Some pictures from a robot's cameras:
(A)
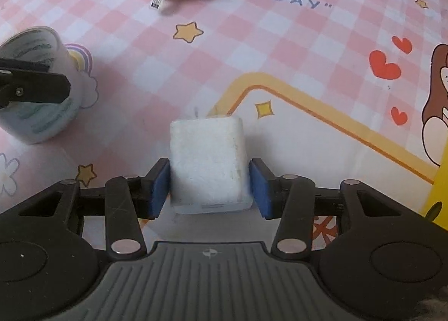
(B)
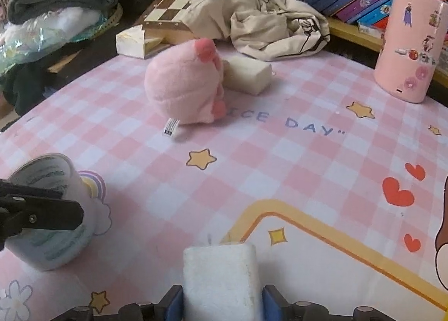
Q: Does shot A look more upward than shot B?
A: no
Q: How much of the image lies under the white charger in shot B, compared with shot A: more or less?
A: less
